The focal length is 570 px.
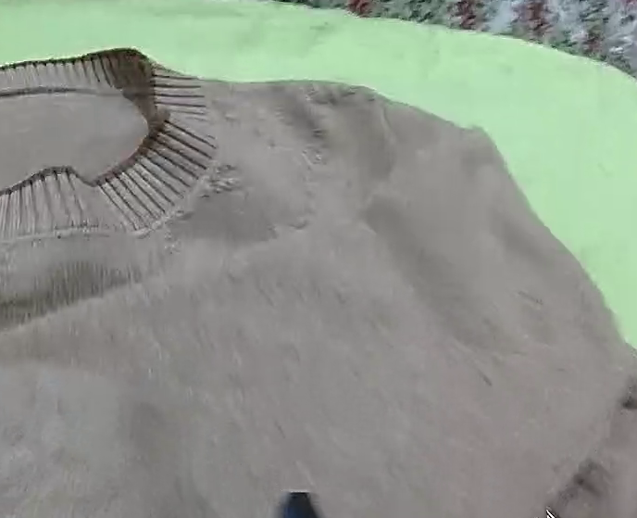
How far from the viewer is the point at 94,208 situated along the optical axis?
195 millimetres

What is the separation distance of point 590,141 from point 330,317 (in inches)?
14.33

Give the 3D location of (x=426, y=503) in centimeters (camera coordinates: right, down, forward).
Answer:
(3.5, 7.0, 15.7)

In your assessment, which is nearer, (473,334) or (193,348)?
(193,348)

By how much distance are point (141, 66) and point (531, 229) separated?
0.204 m

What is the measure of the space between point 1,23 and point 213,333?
224 millimetres

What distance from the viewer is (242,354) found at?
176mm

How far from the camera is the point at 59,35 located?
0.273m

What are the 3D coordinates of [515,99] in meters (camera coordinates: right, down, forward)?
(0.167, -0.133, 0.444)

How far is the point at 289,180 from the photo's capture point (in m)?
0.247

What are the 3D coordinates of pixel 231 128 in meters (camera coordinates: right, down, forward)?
(-0.037, -0.059, 0.252)

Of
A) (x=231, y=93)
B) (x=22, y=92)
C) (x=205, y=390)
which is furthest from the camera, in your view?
(x=231, y=93)

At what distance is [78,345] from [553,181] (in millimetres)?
325

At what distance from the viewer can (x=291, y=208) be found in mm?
237

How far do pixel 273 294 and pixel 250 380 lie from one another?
1.68 inches

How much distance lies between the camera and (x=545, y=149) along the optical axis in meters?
0.399

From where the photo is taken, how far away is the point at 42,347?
5.76 inches

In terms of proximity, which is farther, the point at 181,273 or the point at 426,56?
the point at 426,56

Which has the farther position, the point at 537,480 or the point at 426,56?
the point at 426,56

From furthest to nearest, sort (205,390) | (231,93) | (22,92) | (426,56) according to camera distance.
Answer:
(426,56), (231,93), (22,92), (205,390)

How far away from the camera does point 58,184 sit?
7.66 inches

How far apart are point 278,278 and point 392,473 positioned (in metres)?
0.084

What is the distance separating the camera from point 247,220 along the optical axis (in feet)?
0.736
